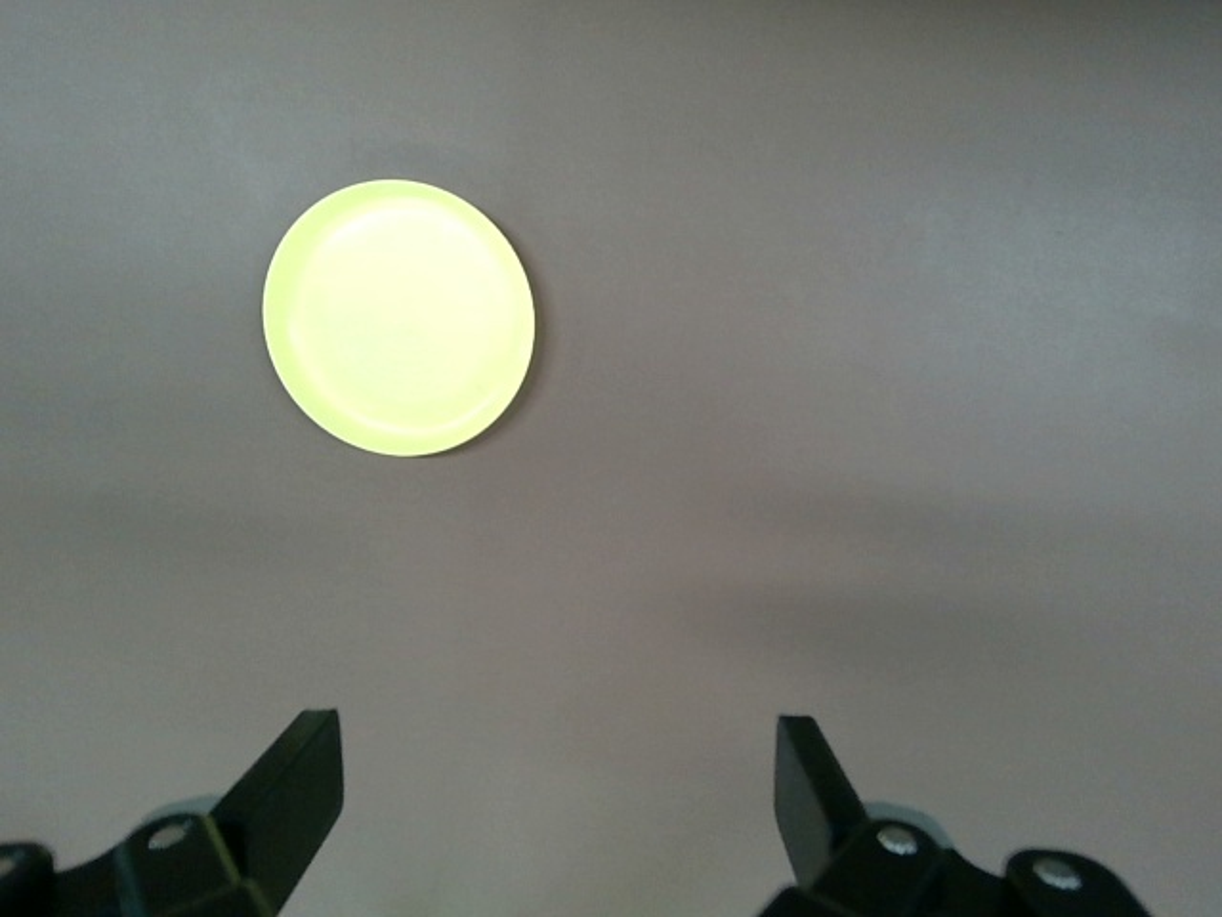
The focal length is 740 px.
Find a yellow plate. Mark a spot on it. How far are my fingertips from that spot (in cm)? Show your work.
Where the fingertips would meet: at (567, 730), depth ~ 16.4 cm
Yellow plate: at (396, 291), depth ~ 50.9 cm
Ahead = object depth - fingertip depth = 50.9 - 16.4 = 34.5 cm
Right of the fingertips ~ -14.1 cm
Down from the fingertips ~ -17.7 cm
Straight-line distance = sqrt(ahead**2 + right**2 + down**2) = sqrt(34.5**2 + (-14.1)**2 + (-17.7)**2) = 41.3 cm
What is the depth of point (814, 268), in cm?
50.9
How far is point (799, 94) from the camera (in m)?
0.49
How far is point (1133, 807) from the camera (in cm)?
58.7
